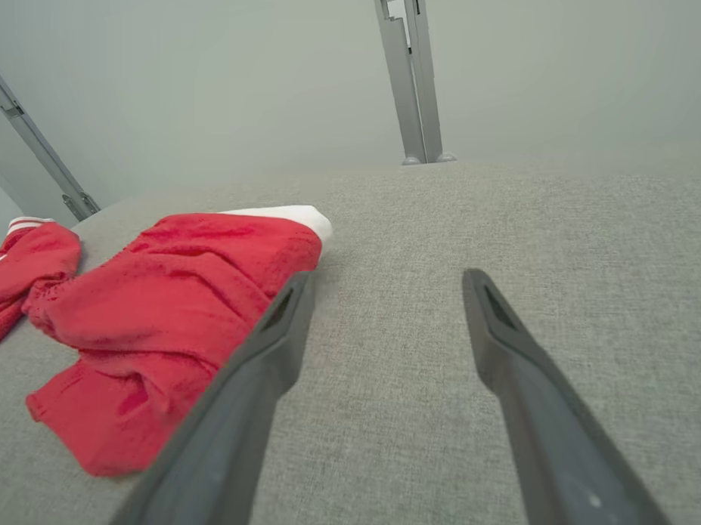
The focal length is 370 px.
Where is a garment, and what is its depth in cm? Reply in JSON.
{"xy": [157, 314], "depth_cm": 18.2}
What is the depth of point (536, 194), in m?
0.286
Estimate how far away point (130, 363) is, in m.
0.178
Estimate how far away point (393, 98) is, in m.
0.645
